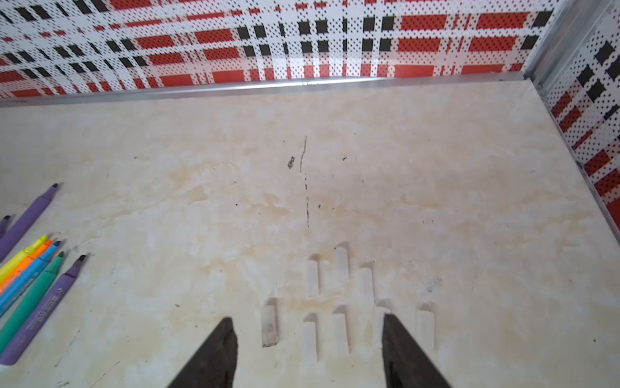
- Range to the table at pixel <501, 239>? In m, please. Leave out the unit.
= 0.311
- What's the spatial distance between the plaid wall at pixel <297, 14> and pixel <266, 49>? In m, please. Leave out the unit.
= 0.087
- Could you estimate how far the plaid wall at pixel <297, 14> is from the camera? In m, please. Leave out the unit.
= 0.427
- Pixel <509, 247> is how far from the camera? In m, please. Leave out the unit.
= 0.305
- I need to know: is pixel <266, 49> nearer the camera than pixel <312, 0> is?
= Nope.
